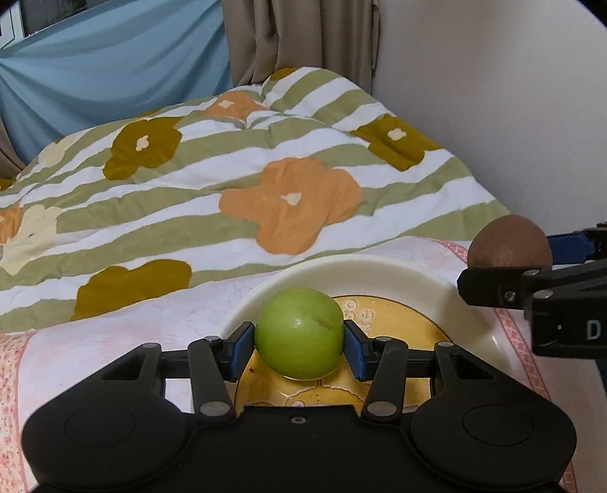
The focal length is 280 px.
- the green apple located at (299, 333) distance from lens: 13.0 centimeters.
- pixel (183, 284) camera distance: 42.6 centimeters.
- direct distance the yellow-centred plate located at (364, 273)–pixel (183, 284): 32.6 centimeters.
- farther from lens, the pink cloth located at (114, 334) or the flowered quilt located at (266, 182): The flowered quilt.
